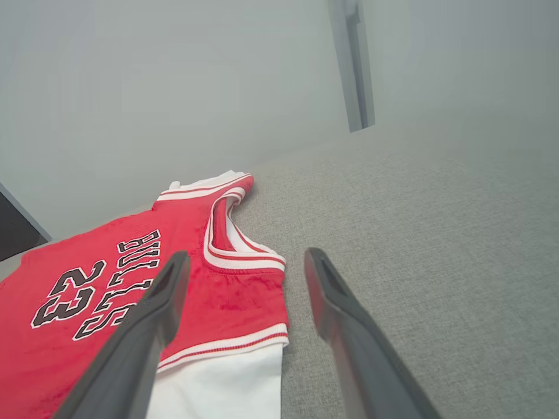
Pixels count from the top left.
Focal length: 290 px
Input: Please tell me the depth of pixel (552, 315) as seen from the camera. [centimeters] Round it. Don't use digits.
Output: Seventeen centimetres
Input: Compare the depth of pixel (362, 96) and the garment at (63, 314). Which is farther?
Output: Pixel (362, 96)
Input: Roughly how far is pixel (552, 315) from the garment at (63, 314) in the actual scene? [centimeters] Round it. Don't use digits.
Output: Forty-one centimetres
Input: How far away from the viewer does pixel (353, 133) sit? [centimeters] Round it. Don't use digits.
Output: Forty-six centimetres
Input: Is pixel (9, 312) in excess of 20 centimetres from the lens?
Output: Yes
